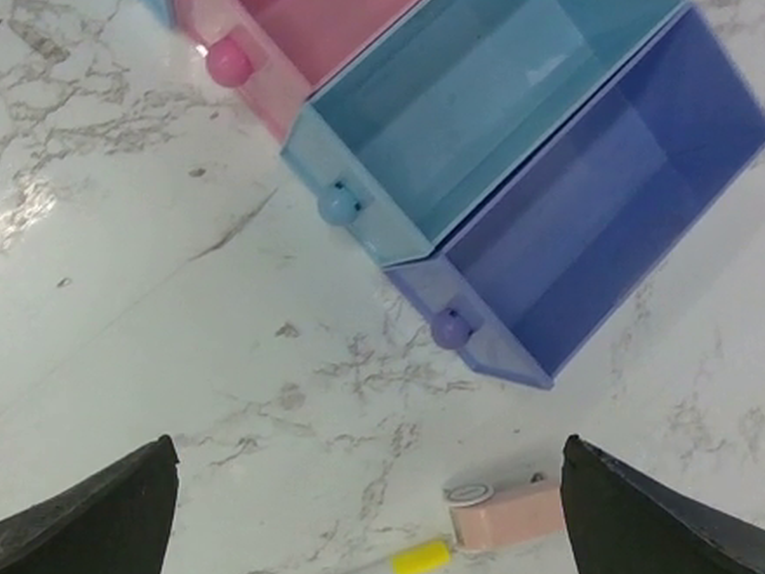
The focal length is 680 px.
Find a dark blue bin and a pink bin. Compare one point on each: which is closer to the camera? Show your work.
Dark blue bin: pixel (520, 286), depth ~ 35.4 cm
Pink bin: pixel (280, 16), depth ~ 31.8 cm
Compare the depths: 31.8 < 35.4
Closer: pink bin
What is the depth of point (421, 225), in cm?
33.8
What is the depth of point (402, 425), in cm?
34.7
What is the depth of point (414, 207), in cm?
33.8
